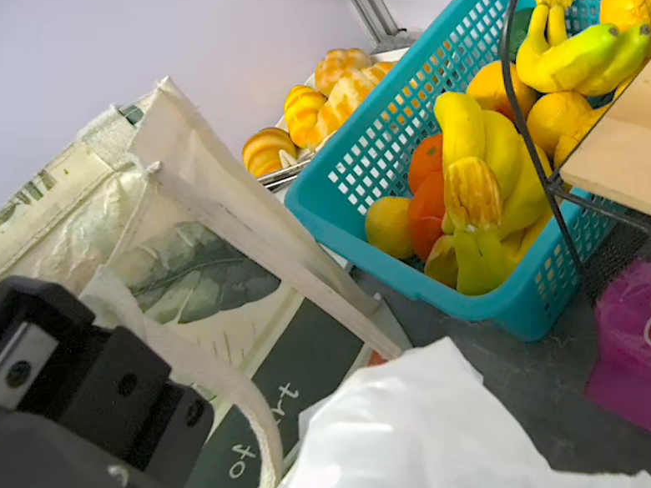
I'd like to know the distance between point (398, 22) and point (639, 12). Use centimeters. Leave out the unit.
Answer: 49.0
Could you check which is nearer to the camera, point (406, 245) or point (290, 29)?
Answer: point (406, 245)
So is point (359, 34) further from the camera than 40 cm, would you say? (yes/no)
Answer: Yes
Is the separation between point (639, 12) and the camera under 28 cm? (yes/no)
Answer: No
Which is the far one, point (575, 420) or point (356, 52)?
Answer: point (356, 52)
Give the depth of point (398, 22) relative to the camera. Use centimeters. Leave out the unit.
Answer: 83.4
